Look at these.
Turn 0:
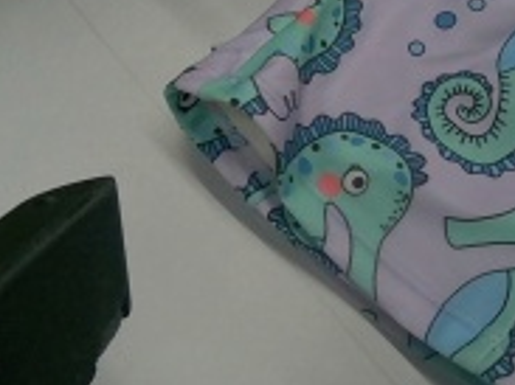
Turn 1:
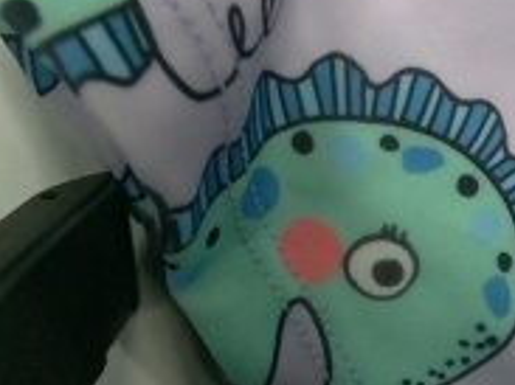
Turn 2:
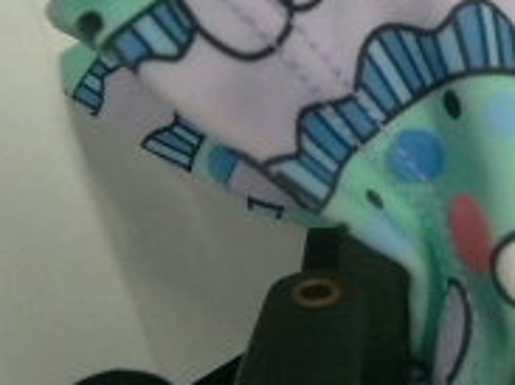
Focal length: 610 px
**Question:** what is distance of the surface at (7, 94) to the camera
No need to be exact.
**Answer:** Around 133 mm

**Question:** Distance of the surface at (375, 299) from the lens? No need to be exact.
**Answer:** Around 77 mm

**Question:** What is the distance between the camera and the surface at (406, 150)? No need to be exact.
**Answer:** Around 80 mm

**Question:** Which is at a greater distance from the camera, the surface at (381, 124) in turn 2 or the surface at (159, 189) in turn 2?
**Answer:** The surface at (159, 189) in turn 2

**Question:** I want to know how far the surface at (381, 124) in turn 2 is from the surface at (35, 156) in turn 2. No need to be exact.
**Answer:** Around 79 mm

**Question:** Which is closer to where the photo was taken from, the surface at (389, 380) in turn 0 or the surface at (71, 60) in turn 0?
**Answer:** The surface at (389, 380) in turn 0

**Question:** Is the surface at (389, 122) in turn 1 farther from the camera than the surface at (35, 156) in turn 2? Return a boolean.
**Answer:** False

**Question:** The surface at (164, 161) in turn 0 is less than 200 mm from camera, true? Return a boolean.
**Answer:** False

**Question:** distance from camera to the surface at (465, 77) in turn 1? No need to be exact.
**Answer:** Around 77 mm

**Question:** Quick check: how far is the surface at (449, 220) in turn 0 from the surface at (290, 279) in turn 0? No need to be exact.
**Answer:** Around 59 mm

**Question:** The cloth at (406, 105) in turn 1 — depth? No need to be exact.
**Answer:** Around 76 mm

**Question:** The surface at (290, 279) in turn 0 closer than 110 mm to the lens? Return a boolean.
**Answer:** False

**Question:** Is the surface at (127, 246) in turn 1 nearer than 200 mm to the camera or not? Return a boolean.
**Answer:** True

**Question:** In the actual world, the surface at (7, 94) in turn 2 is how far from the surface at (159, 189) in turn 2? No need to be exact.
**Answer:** Around 37 mm

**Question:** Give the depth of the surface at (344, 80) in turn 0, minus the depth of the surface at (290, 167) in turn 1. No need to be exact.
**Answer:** 137 mm

